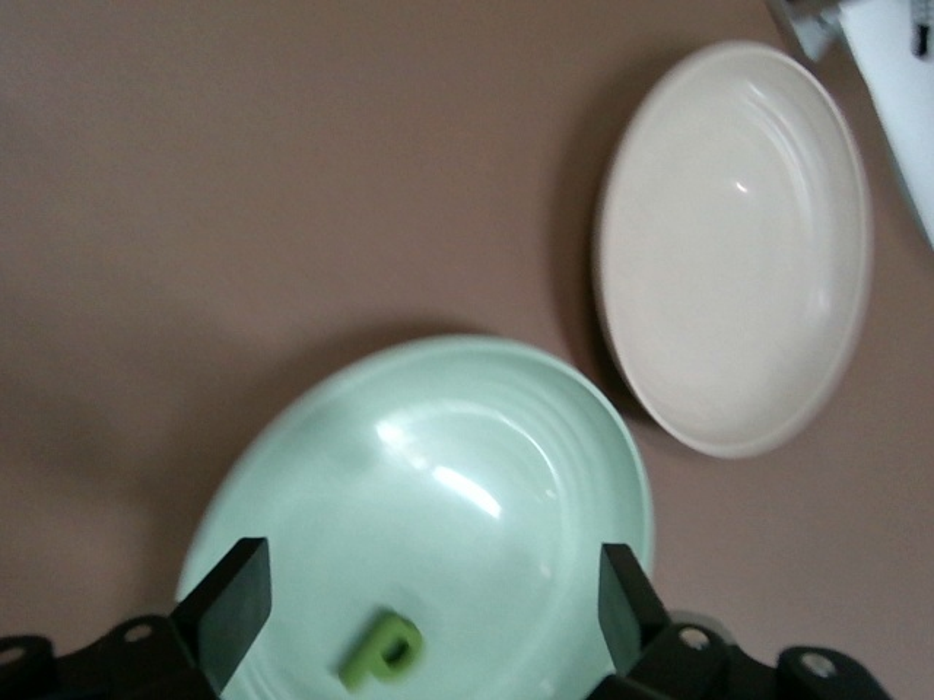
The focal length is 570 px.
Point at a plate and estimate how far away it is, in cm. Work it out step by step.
Pixel: (734, 247)
Edges: (733, 43), (733, 457)
Size in the image = 457 - 43 = 414 px
Physical size: about 20.6 cm
Depth = focal length * physical size / size in the image = 570 * 20.6 / 414 = 28.4 cm
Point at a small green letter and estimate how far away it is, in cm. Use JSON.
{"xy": [387, 652], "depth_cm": 22.7}
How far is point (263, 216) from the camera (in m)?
0.195
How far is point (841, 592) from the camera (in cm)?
40.4
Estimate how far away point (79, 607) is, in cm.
18.1
